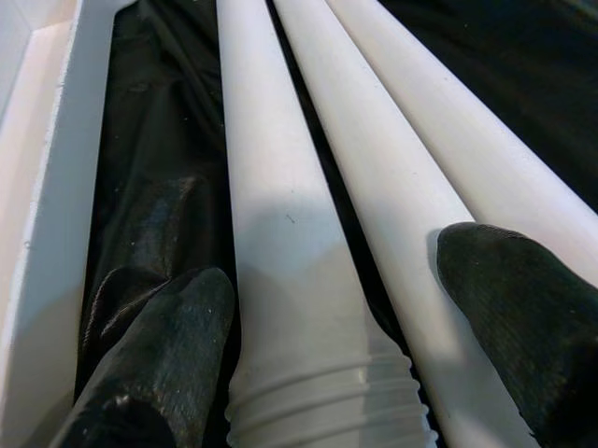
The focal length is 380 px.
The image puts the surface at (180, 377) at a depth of 6 centimetres.
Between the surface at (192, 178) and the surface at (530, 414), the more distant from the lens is the surface at (192, 178).
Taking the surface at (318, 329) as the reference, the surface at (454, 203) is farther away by 2 centimetres.
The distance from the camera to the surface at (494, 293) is 7 centimetres.
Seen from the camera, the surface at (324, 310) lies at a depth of 10 centimetres.
